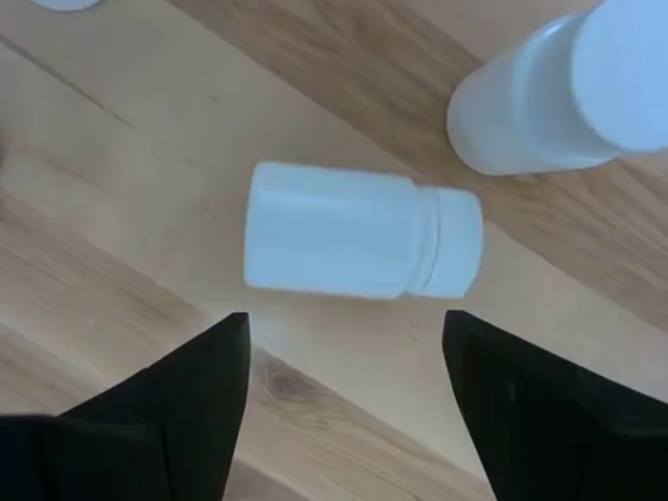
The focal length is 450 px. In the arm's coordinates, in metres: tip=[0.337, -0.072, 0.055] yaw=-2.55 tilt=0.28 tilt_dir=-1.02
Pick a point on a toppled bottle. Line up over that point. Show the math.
Toppled bottle: at (359, 249)
Spot straight below the gripper: (336, 292)
Gap right in the image ~ 0.005 m
Gap up in the image ~ 0.018 m
Image right, in the arm's axes = (cos(yaw), sin(yaw)) = (cos(-2.55), sin(-2.55)) = (-0.830, -0.558)
Image up, in the arm's axes = (-sin(yaw), cos(yaw)) = (0.558, -0.830)
Move = gap right * image right + gap up * image up = 0.005 * (-0.830, -0.558) + 0.018 * (0.558, -0.830) = (0.006, -0.018) m
New position = tip + move = (0.337, -0.072) + (0.006, -0.018) = (0.343, -0.090) m
Distance to move = sqrt(0.006**2 + (-0.018)**2) = 0.019 m
Lined up already (within 0.02 m)? 0.019 < 0.02, so yes
